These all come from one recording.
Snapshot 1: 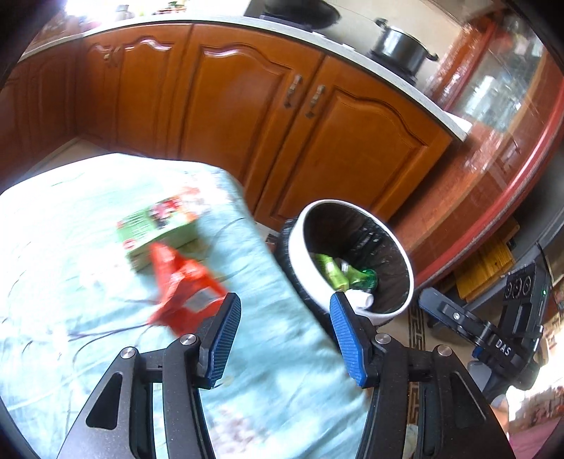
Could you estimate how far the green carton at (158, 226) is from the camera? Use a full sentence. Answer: The green carton at (158, 226) sits 19.7 cm from the camera.
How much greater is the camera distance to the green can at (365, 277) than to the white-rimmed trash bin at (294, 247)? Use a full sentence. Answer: Along the optical axis, the green can at (365, 277) is offset behind the white-rimmed trash bin at (294, 247) by 8.7 cm.
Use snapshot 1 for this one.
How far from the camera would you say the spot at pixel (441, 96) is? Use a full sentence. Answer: The depth of the spot at pixel (441, 96) is 66.0 cm.
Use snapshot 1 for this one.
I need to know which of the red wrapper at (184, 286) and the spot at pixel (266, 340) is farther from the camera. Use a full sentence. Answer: Between the red wrapper at (184, 286) and the spot at pixel (266, 340), the one lying at greater depth is the spot at pixel (266, 340).
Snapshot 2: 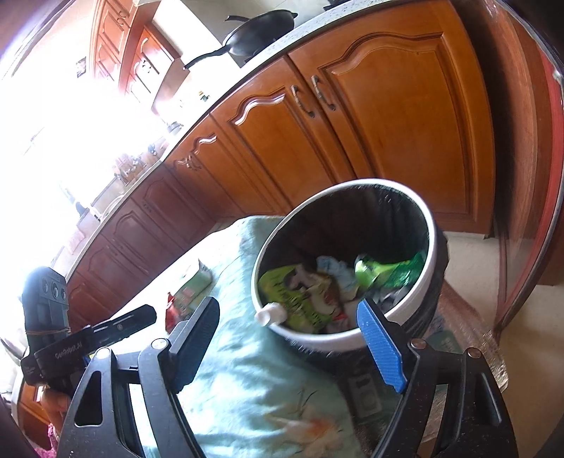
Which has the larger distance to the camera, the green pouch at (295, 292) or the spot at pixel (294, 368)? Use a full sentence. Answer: Of the green pouch at (295, 292) and the spot at pixel (294, 368), the camera is farther from the green pouch at (295, 292).
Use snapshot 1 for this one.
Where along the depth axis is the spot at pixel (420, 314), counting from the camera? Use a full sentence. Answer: From where the picture was taken, the spot at pixel (420, 314) is about 100.7 cm away.
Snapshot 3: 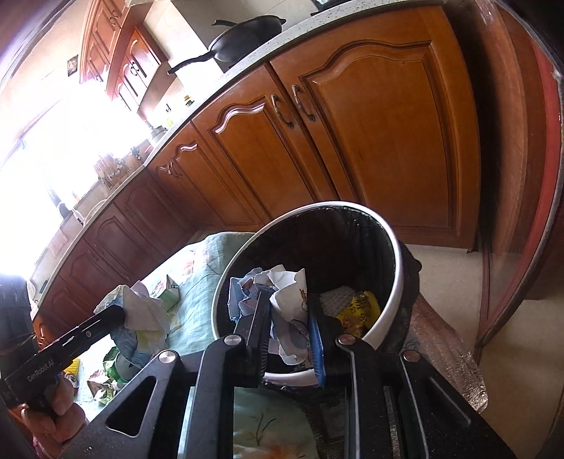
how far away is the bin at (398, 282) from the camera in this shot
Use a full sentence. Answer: From the lens, the bin at (398, 282) is about 13.9 cm away.
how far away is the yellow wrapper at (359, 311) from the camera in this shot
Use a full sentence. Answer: The camera is separated from the yellow wrapper at (359, 311) by 24.1 cm.
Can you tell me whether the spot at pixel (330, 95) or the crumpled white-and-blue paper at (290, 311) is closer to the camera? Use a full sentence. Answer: For the spot at pixel (330, 95) versus the crumpled white-and-blue paper at (290, 311), closer to the camera is the crumpled white-and-blue paper at (290, 311).
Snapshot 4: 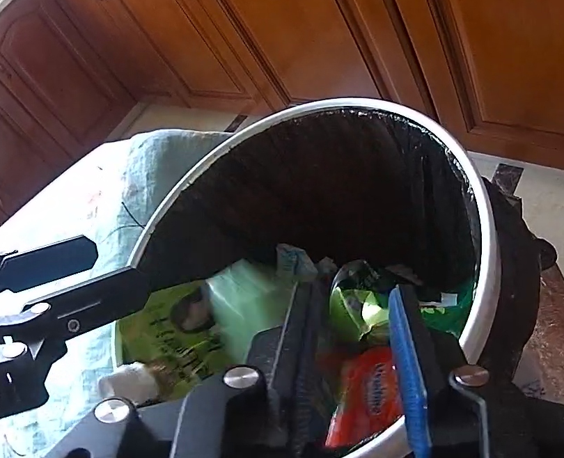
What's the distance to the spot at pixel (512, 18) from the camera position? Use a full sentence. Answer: The spot at pixel (512, 18) is at a depth of 43.2 cm.
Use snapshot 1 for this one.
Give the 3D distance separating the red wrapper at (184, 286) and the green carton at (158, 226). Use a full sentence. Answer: The distance separating the red wrapper at (184, 286) and the green carton at (158, 226) is roughly 8.7 cm.
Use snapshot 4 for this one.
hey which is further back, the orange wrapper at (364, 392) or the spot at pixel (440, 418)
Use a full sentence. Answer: Of the two, the orange wrapper at (364, 392) and the spot at pixel (440, 418), the farther is the orange wrapper at (364, 392).
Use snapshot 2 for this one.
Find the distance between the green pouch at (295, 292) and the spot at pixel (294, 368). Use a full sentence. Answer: As the crow flies, the green pouch at (295, 292) to the spot at pixel (294, 368) is 8.0 cm.
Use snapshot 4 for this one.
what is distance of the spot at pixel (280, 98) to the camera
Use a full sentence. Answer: The photo places the spot at pixel (280, 98) at a depth of 92.5 cm.
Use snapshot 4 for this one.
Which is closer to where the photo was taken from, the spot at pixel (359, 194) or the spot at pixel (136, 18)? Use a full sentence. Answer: Out of the spot at pixel (359, 194) and the spot at pixel (136, 18), closest to the camera is the spot at pixel (359, 194).
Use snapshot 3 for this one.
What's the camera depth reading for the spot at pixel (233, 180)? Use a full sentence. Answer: In camera coordinates, the spot at pixel (233, 180) has a depth of 87.7 cm.
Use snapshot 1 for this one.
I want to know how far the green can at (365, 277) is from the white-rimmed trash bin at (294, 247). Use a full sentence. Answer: The 3D distance between the green can at (365, 277) and the white-rimmed trash bin at (294, 247) comes to 15.9 cm.
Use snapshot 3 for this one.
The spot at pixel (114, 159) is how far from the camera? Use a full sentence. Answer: The depth of the spot at pixel (114, 159) is 127.7 cm.
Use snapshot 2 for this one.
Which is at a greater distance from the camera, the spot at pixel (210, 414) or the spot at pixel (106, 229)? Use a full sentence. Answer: For the spot at pixel (210, 414) versus the spot at pixel (106, 229), the deeper object is the spot at pixel (106, 229).
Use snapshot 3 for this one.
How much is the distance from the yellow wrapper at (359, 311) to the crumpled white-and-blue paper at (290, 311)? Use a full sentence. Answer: Measured point to point, the yellow wrapper at (359, 311) and the crumpled white-and-blue paper at (290, 311) are 16.1 cm apart.
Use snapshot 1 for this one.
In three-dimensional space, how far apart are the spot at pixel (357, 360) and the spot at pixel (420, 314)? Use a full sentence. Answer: The spot at pixel (420, 314) lies at a distance from the spot at pixel (357, 360) of about 122.5 cm.
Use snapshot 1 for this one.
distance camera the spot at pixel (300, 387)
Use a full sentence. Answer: In camera coordinates, the spot at pixel (300, 387) has a depth of 17.6 cm.
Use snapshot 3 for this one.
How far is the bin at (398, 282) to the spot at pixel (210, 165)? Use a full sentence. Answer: Taking depth into account, the bin at (398, 282) and the spot at pixel (210, 165) are 91.9 cm apart.
